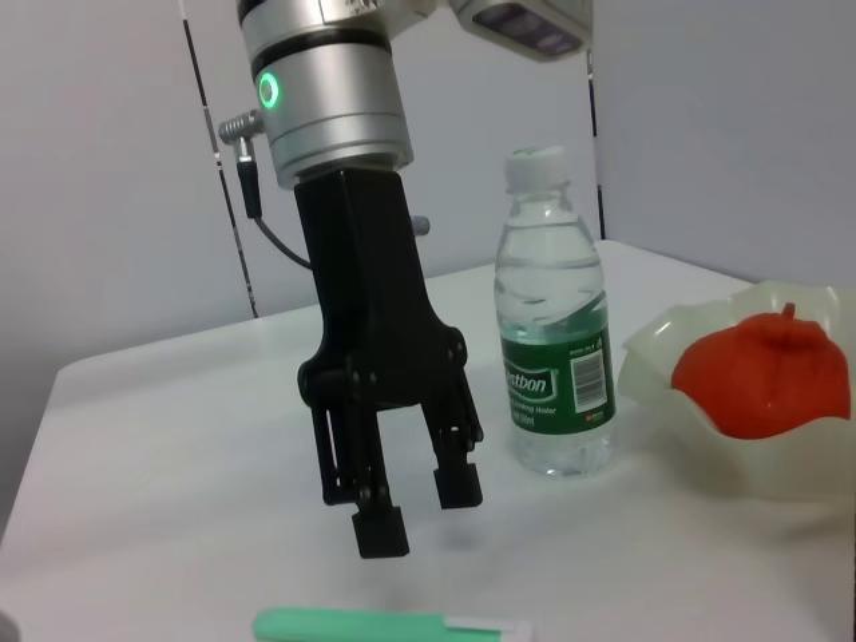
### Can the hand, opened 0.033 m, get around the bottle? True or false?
False.

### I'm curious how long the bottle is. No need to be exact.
0.18 m.

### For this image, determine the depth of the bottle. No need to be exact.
0.41 m.

